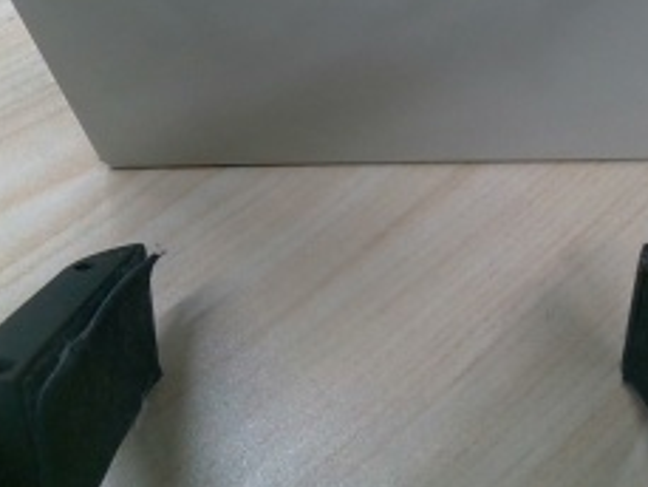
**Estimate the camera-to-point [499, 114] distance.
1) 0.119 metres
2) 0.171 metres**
1

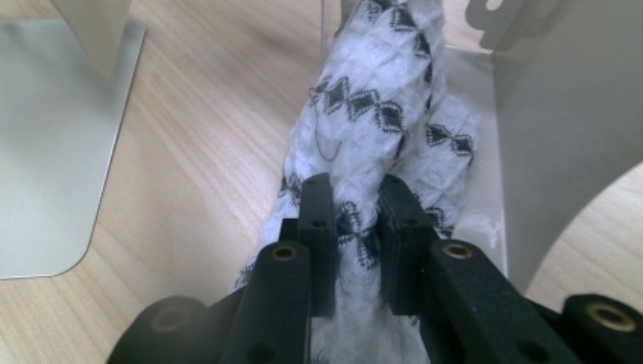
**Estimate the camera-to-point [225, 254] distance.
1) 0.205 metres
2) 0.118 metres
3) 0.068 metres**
2

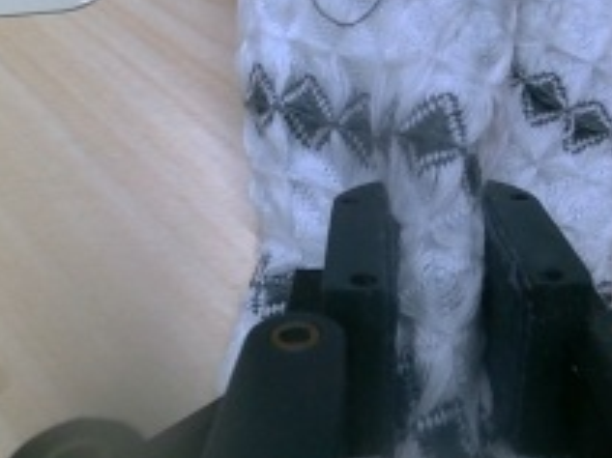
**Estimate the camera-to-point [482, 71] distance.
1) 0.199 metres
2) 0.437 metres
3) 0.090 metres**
3

